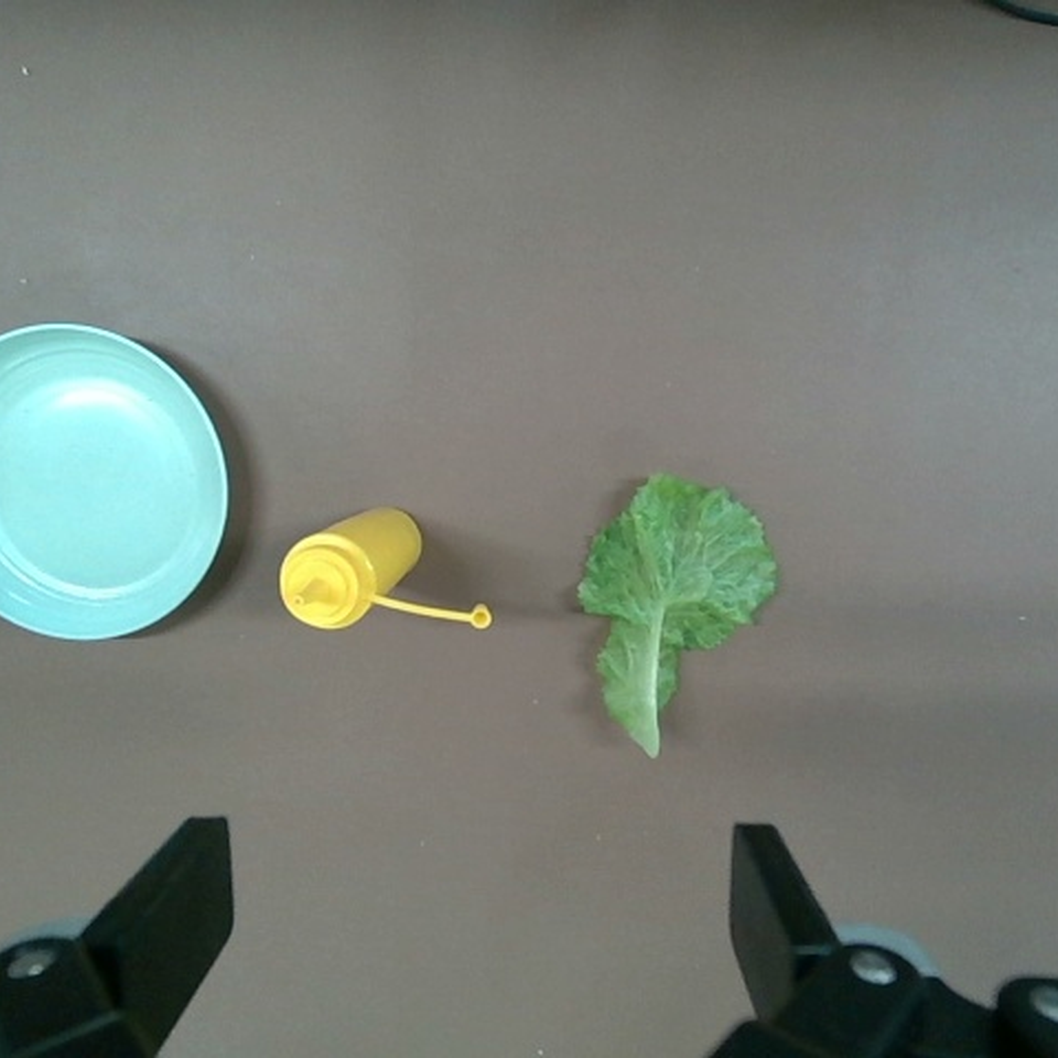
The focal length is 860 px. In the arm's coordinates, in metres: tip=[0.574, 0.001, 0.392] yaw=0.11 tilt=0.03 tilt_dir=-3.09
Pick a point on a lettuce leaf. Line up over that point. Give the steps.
Lettuce leaf: pixel (679, 567)
Where the gripper would land: (544, 555)
Gap right in the image ≈ 0.086 m
Gap up in the image ≈ -0.005 m
Image right, in the arm's axes = (cos(yaw), sin(yaw)) = (cos(0.11), sin(0.11)) = (0.994, 0.110)
Image up, in the arm's axes = (-sin(yaw), cos(yaw)) = (-0.110, 0.994)
Move = gap right × image right + gap up × image up = 0.086 × (0.994, 0.110) + (-0.005) × (-0.110, 0.994) = (0.086, 0.004) m
New position = tip + move = (0.574, 0.001) + (0.086, 0.004) = (0.660, 0.005) m
Distance to move = √(0.086² + 0.004²) = 0.086 m
Lined up before moving (within 0.02 m)? 0.086 ≥ 0.02, so no
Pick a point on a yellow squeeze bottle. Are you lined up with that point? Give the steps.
Yellow squeeze bottle: pixel (347, 567)
Where the gripper would land: (544, 555)
Gap right in the image ≈ -0.090 m
Gap up in the image ≈ 0.017 m
Image right, in the arm's axes = (cos(yaw), sin(yaw)) = (cos(0.11), sin(0.11)) = (0.994, 0.110)
Image up, in the arm's axes = (-sin(yaw), cos(yaw)) = (-0.110, 0.994)
Move = gap right × image right + gap up × image up = -0.090 × (0.994, 0.110) + 0.017 × (-0.110, 0.994) = (-0.091, 0.007) m
New position = tip + move = (0.574, 0.001) + (-0.091, 0.007) = (0.483, 0.008) m
Distance to move = √((-0.091)² + 0.007²) = 0.091 m
Lined up (within 0.02 m)? 0.091 ≥ 0.02, so no
